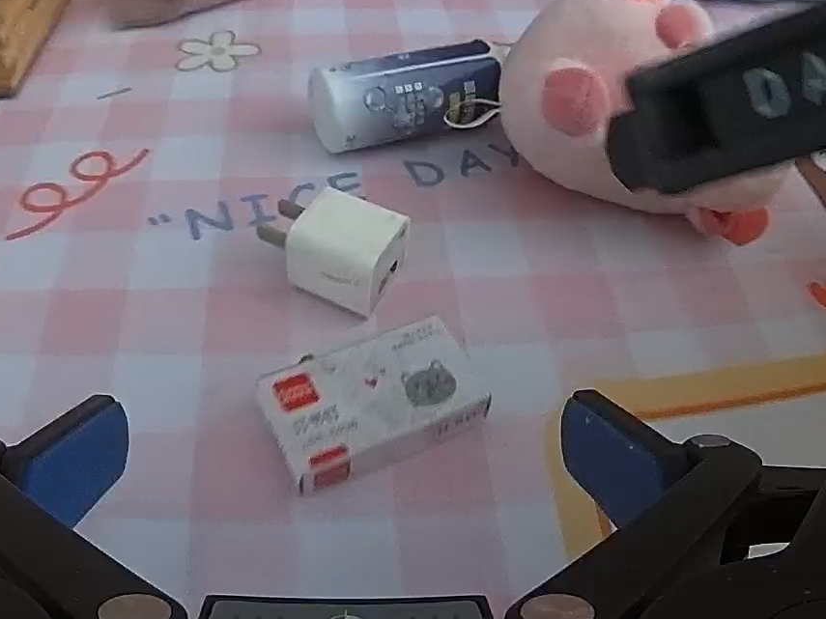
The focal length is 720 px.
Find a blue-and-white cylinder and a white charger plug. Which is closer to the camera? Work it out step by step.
Blue-and-white cylinder: at (406, 107), depth ≈ 26.1 cm
White charger plug: at (348, 262), depth ≈ 20.7 cm
Compare the depths: 20.7 < 26.1
Answer: white charger plug
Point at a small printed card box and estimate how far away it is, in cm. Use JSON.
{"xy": [377, 416], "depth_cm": 17.9}
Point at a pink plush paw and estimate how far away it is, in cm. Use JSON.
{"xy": [580, 102], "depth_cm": 21.4}
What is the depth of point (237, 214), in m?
0.25
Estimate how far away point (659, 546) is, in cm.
6.9
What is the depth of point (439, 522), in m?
0.17
